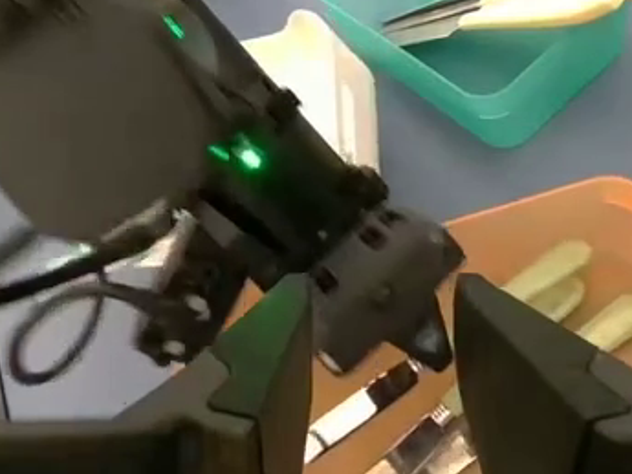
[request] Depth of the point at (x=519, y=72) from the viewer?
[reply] 39 cm
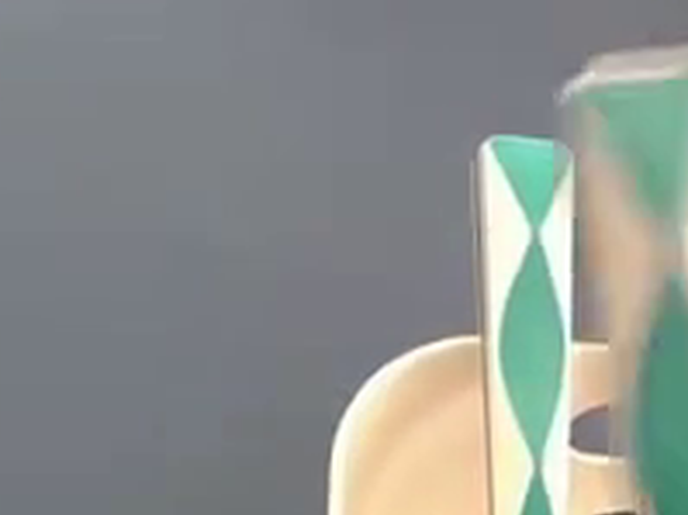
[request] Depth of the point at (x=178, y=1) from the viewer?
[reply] 34 cm
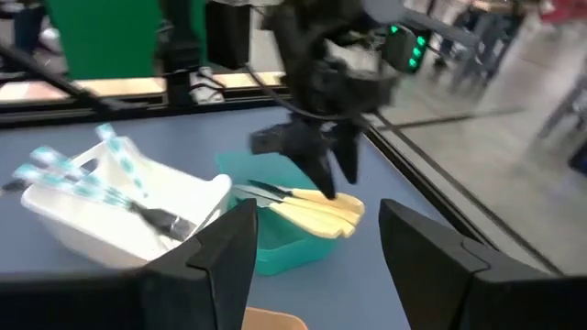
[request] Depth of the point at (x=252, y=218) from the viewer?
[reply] 9 cm
